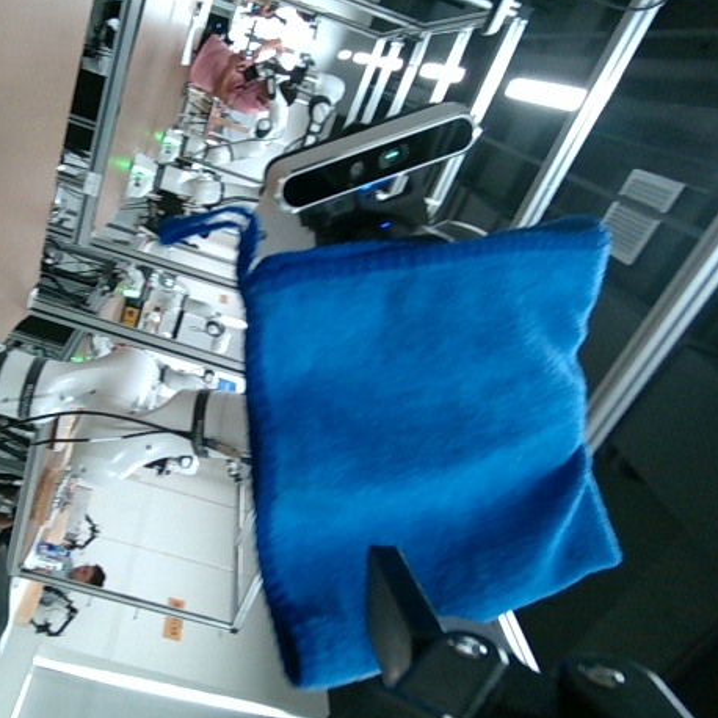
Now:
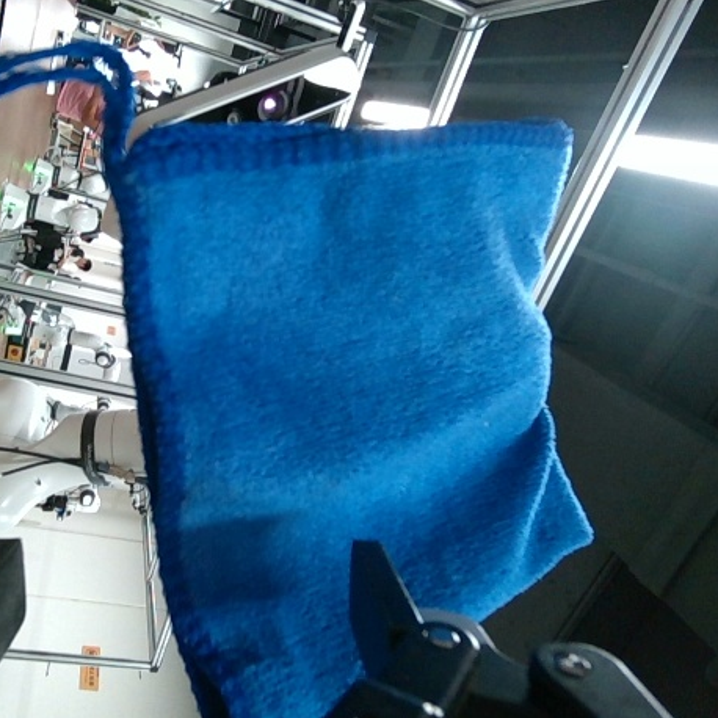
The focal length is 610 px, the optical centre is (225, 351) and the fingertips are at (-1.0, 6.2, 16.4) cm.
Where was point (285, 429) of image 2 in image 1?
[350, 454]
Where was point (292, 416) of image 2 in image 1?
[356, 445]
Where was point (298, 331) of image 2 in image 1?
[364, 384]
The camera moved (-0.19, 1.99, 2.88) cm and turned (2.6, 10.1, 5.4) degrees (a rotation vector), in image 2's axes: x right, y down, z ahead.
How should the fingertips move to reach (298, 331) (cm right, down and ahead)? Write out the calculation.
Match in image 1: (364, 384)
Lens distortion: small
With the camera's turn undone = (364, 384) rotated by (-2.6, -10.1, -5.4) degrees = (258, 403)
Disparity in y = 403 - 331 = 72 px
Pixels from centre = 403 - 351 = 52 px
Depth = (focal length * move down - pixels from centre * move ahead) / disparity = (610 * 1.99 - 52 * 2.88) / 72 = (1213.9 - 149.76) / 72 = 1064.14 / 72 = 14.8 cm
Right of the camera = (x - centre x) * depth / focal length = (298 - 225) * 14.8 / 610 = 1.8 cm
Down from the camera = (y - centre y) * depth / focal length = (331 - 351) * 14.8 / 610 = -0.5 cm
From the fingertips = (right, down, depth) - fingertips = (1.8, -0.5, 14.8) - (-1.0, 6.2, 16.4) = (2.8, -6.7, -1.6) cm
Is that point where the fingertips would close? no
